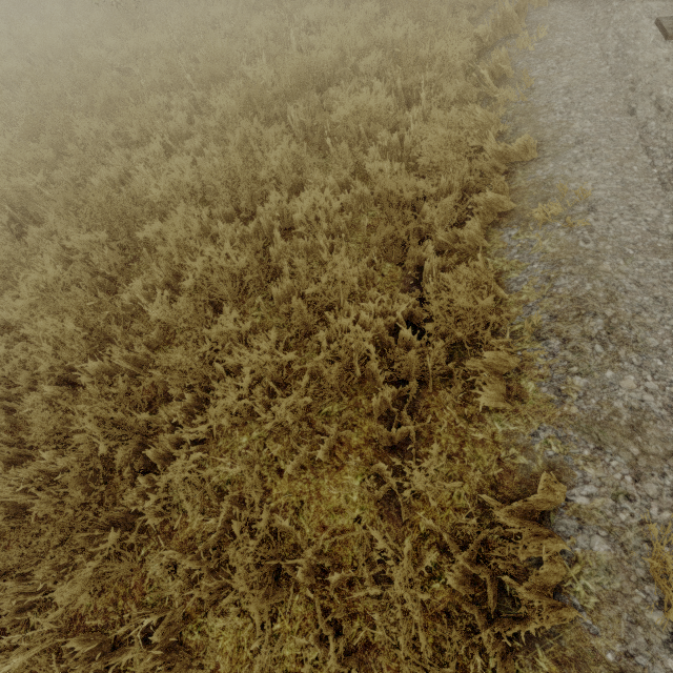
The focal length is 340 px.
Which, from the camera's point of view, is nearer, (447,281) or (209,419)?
(209,419)

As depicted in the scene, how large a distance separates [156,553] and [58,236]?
4261 millimetres

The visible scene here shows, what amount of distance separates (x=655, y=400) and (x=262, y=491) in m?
2.76

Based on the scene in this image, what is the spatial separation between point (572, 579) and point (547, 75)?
5345mm

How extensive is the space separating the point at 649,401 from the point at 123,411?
3968 millimetres

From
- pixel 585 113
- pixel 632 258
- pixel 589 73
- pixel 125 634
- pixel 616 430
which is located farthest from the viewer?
pixel 589 73

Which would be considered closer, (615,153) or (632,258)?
(632,258)

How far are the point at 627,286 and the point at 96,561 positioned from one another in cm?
420

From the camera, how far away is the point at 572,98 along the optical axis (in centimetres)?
387

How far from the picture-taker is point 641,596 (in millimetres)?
1735

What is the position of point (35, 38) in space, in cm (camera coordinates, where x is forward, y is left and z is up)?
(721, 646, 639)

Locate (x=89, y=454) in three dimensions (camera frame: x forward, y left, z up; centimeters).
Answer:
(281, 206, -99)

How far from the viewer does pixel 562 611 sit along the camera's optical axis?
1.78 metres

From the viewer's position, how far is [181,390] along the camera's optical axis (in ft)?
9.32

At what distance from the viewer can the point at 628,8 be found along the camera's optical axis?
4.41 metres

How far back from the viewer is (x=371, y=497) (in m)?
2.58

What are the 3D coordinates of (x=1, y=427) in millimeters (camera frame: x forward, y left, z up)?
(3311, 3295, -895)

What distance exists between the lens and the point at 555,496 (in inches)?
81.2

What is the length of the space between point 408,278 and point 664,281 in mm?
2012

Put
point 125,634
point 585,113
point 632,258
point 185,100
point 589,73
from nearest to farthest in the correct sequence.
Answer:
point 125,634 < point 632,258 < point 585,113 < point 589,73 < point 185,100

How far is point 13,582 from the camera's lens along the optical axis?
2439 mm

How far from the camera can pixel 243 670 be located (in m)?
2.18

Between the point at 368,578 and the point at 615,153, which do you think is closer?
the point at 368,578
